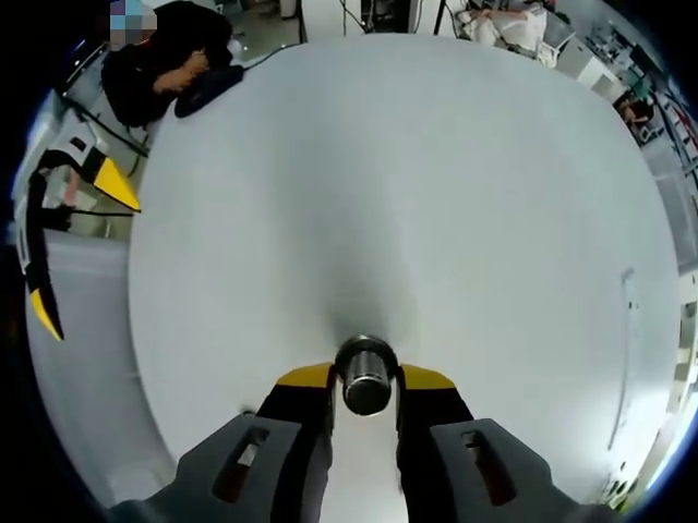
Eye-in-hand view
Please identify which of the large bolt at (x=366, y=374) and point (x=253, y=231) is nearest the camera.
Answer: large bolt at (x=366, y=374)
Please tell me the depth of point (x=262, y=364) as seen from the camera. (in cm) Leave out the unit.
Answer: 14.3
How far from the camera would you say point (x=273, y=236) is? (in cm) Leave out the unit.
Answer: 16.0
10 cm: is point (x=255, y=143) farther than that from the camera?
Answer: yes
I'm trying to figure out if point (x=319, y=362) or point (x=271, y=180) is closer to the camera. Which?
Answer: point (x=319, y=362)
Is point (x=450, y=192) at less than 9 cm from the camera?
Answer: no
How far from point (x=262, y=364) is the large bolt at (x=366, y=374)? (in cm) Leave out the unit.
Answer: 9.7
